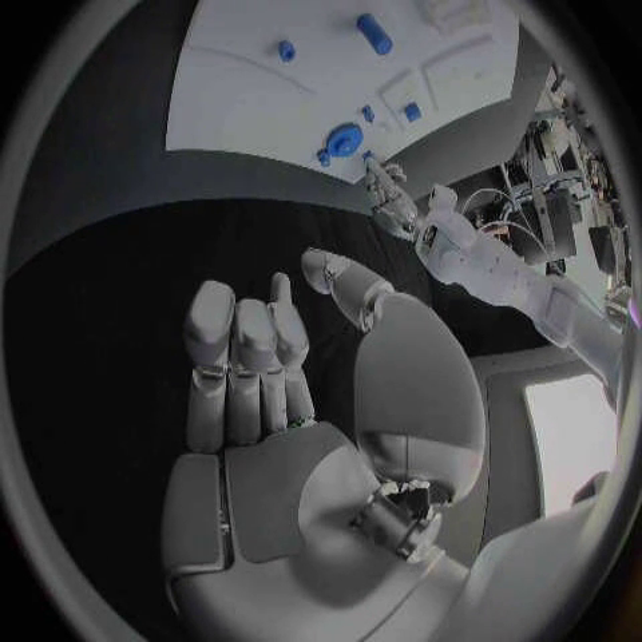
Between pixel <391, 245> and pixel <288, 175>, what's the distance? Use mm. 1565 mm.
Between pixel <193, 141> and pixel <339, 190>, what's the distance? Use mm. 362 mm.
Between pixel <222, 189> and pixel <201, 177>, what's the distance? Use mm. 52 mm.
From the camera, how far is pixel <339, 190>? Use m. 0.423 m.
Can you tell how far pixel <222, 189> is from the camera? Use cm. 25.2 cm.
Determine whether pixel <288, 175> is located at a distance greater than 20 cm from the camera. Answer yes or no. Yes.
